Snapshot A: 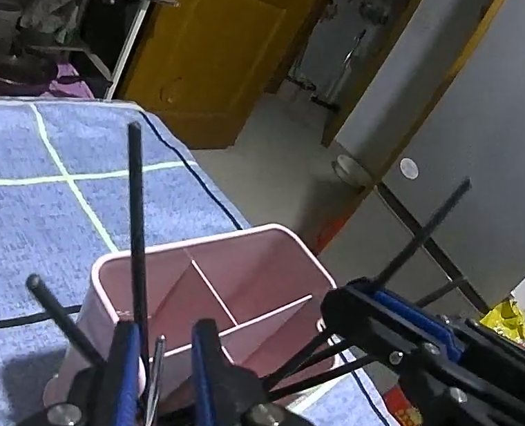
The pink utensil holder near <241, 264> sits 10.9 inches from the camera.
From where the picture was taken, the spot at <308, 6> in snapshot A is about 73.0 inches away.
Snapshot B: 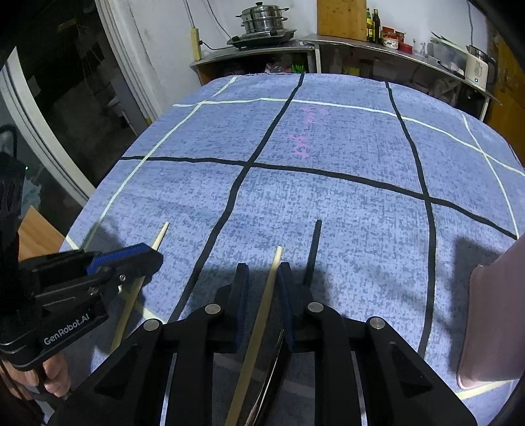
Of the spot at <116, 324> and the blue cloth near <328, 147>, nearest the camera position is the spot at <116, 324>.
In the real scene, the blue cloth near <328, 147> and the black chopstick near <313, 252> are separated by 4.4 inches, point to point.
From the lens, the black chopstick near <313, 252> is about 5.0 inches away.
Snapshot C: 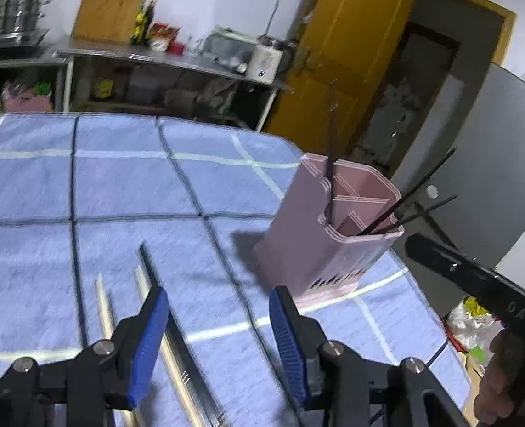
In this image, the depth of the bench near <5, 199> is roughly 9.1 inches.
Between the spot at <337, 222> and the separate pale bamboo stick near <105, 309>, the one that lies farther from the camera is the spot at <337, 222>.
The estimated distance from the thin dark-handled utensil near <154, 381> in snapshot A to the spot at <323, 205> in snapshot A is 90.5 inches.
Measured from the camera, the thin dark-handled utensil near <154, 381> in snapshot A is 6.3 inches away.
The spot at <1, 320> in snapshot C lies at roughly 5.8 inches from the camera.
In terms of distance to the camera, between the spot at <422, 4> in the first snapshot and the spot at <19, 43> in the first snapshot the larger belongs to the spot at <422, 4> in the first snapshot.
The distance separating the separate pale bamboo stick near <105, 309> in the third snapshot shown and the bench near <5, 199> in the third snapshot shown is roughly 7.7 inches.
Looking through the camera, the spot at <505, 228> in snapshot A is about 38.5 inches away.
